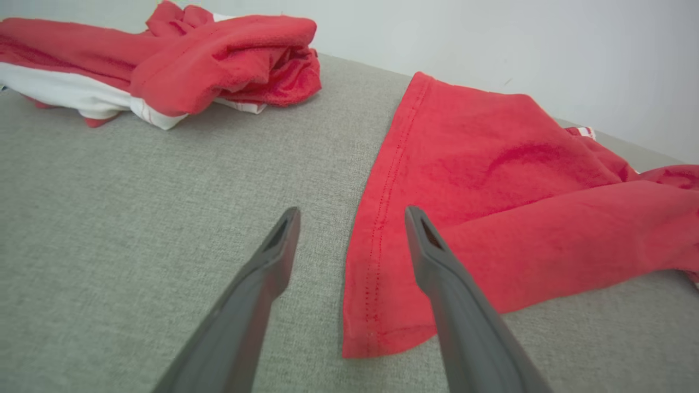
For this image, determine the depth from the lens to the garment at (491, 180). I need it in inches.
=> Maybe 7.3 inches.
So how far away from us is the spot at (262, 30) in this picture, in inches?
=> About 6.9 inches from the camera.
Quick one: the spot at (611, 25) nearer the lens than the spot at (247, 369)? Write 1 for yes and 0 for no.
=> 0
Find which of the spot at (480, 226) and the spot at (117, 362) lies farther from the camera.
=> I think the spot at (480, 226).
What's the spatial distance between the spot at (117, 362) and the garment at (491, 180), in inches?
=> Roughly 8.8 inches.
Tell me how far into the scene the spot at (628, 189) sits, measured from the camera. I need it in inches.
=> Its depth is about 6.4 inches.
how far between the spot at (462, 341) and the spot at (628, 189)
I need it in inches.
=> That's roughly 7.6 inches.
